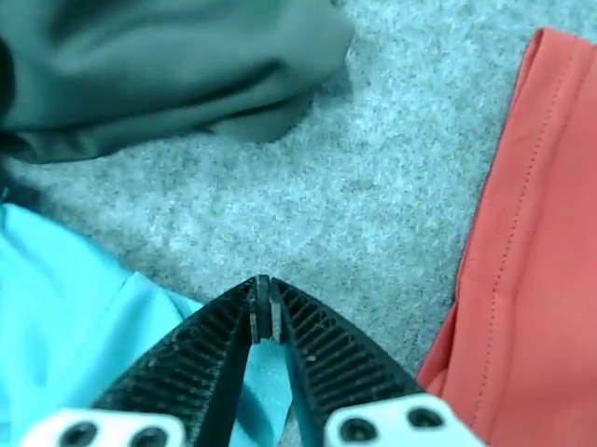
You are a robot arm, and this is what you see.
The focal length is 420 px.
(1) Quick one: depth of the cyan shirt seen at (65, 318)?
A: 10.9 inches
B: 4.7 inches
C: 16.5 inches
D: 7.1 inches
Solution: B: 4.7 inches
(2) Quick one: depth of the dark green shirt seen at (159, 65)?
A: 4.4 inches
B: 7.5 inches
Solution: A: 4.4 inches
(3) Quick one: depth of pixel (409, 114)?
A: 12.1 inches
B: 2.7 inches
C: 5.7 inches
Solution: C: 5.7 inches
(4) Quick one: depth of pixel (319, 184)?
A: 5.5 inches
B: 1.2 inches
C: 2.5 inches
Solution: A: 5.5 inches
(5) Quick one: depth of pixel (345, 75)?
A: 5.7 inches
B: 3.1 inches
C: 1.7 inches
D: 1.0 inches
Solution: A: 5.7 inches
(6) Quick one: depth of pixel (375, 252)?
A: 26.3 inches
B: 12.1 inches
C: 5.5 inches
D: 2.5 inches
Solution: C: 5.5 inches
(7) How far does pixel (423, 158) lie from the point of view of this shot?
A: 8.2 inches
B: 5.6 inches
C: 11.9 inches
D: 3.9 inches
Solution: B: 5.6 inches
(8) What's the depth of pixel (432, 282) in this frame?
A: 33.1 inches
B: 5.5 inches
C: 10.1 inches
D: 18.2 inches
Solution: B: 5.5 inches
